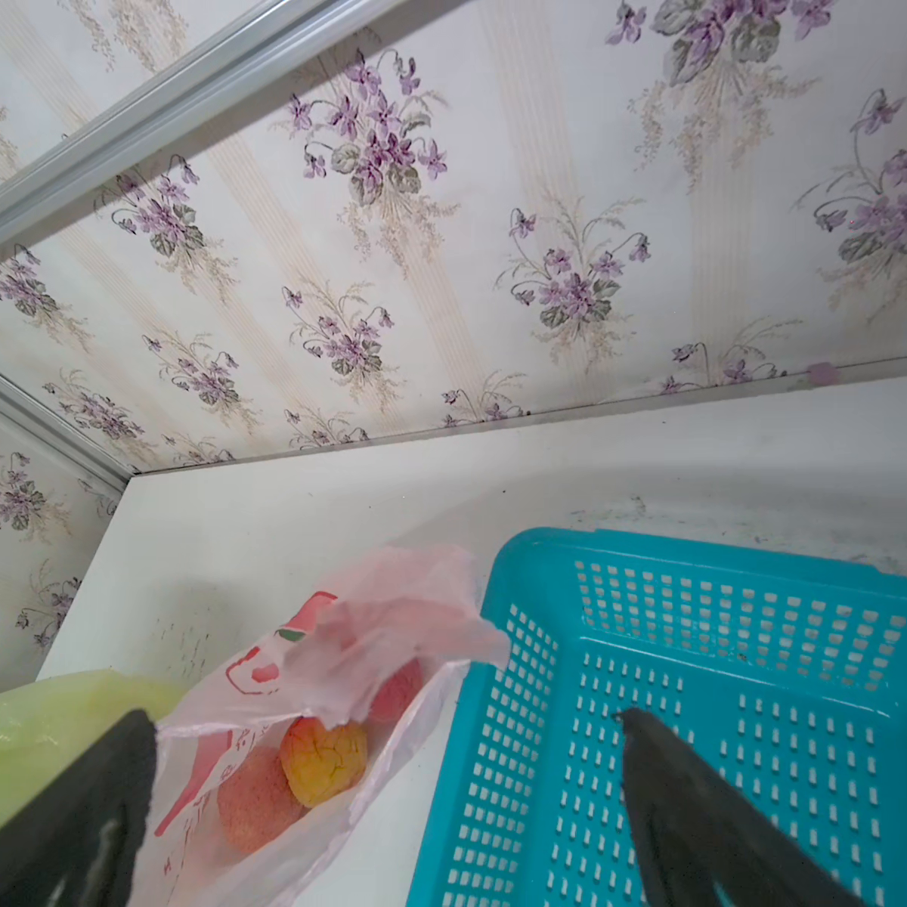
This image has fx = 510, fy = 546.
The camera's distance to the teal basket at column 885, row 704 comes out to 0.310 m.
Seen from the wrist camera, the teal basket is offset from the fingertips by 0.306 m right.
